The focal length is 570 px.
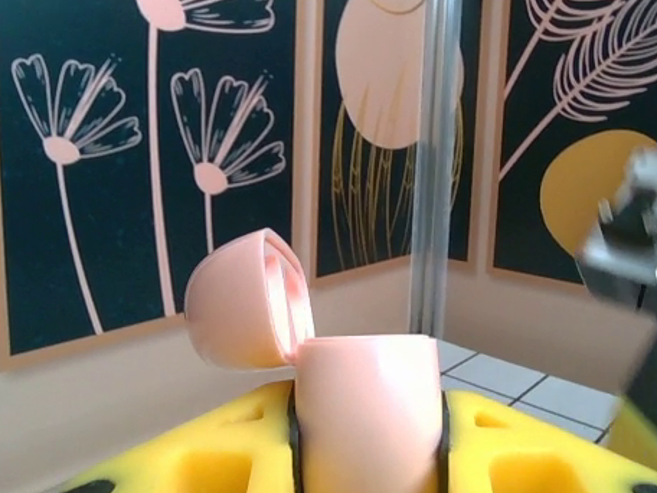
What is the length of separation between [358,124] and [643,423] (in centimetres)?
60.9

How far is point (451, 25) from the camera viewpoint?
2.632 ft

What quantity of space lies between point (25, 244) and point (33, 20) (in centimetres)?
17.6

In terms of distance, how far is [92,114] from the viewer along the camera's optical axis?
0.490 m

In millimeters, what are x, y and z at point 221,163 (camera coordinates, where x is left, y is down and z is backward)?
(110, -86, -594)

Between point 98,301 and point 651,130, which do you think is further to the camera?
point 651,130

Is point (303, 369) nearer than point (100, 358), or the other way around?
point (303, 369)

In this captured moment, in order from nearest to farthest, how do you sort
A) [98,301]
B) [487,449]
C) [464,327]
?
[487,449] < [98,301] < [464,327]

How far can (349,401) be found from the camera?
0.249ft

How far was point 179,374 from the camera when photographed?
595 mm

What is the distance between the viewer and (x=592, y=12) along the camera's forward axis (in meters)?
0.679

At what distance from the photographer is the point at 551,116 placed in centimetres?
73.7

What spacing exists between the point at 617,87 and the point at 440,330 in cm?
43.8

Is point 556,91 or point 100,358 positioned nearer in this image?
point 100,358

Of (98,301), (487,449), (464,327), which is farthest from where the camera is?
(464,327)

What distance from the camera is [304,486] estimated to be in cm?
8.0

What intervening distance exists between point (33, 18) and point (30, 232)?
0.169 m

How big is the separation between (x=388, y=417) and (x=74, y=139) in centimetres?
47.7

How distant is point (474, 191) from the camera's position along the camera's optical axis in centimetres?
83.2

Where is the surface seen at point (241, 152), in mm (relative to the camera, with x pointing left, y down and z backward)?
(92, -101, -610)

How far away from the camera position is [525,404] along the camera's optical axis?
64.3cm

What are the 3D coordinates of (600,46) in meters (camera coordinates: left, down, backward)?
(-0.342, -0.251, -0.680)

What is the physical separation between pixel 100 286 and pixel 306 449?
1.589 feet
